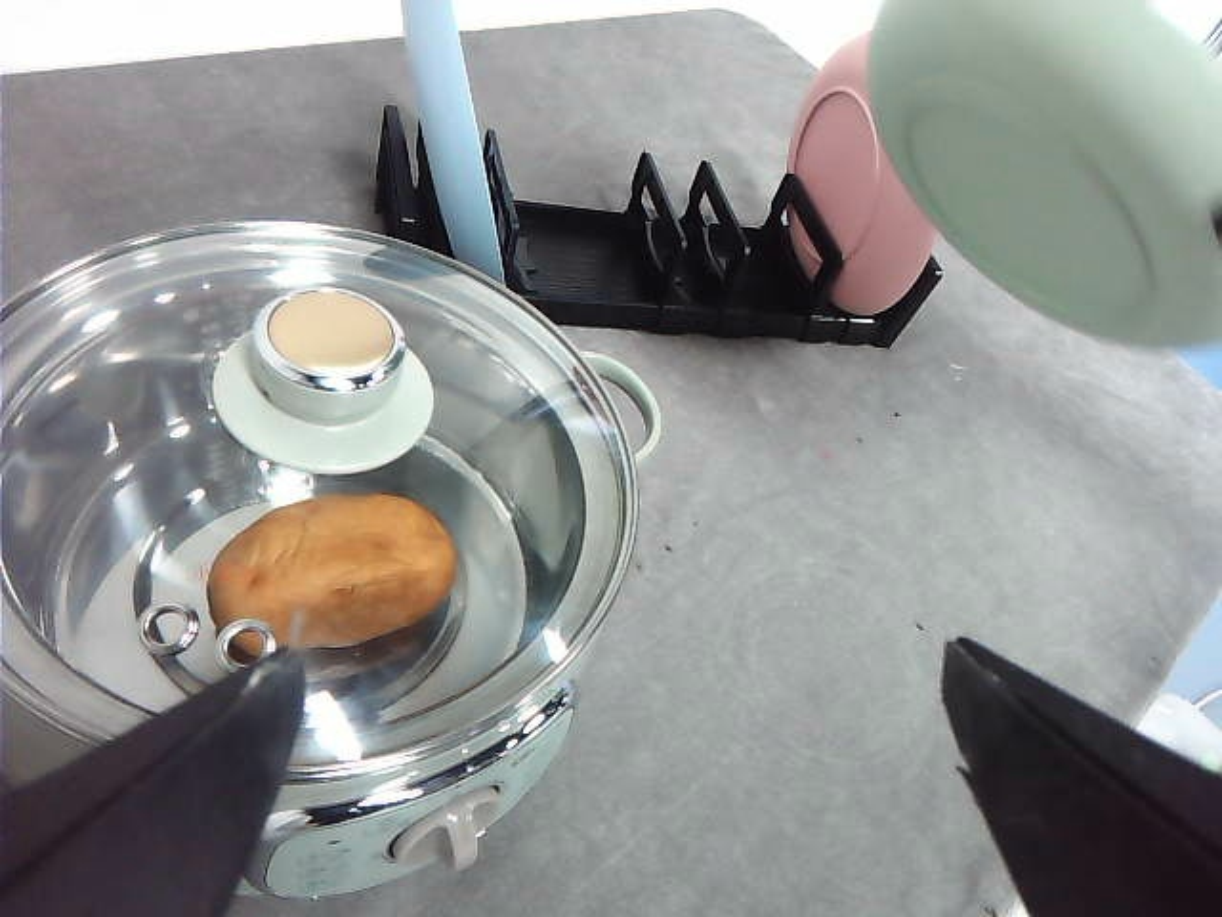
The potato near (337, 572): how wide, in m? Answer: 0.061
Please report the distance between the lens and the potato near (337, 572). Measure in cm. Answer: 33.5
